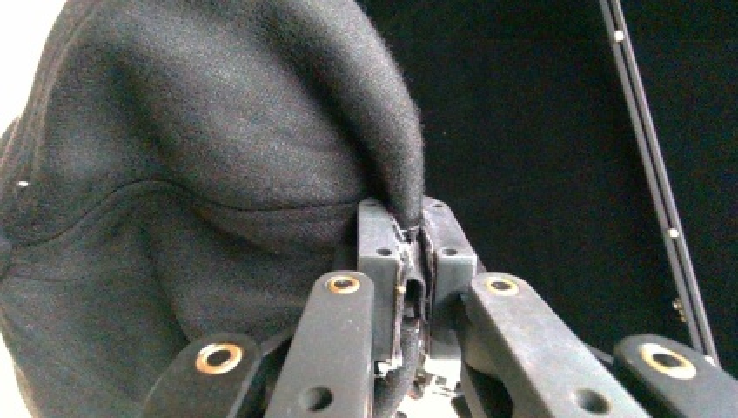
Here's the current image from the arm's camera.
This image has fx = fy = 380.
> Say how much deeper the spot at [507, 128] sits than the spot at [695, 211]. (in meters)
It's 0.243 m deeper.
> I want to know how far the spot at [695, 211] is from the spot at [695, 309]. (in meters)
Looks like 0.250 m.
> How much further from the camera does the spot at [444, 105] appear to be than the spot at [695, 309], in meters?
by 0.320 m
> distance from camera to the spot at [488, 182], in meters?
Maybe 1.219 m.
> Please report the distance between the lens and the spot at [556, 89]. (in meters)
Around 1.079 m.
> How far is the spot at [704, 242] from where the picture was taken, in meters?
Depth: 0.922 m.
